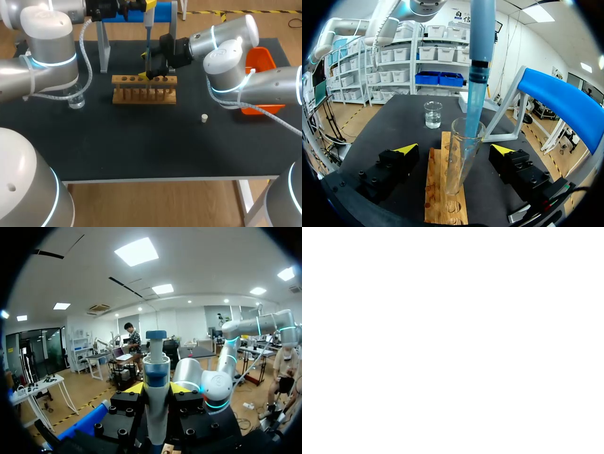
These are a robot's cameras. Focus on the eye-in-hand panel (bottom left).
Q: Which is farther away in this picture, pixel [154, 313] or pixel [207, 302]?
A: My answer is pixel [154, 313].
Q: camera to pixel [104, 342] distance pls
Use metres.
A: Estimated at 2.54 metres.
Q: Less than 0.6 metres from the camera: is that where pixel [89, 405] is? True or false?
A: false
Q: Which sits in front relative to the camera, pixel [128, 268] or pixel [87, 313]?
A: Pixel [128, 268], I think.
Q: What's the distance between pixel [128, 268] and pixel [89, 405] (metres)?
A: Around 2.90 metres, point to point.
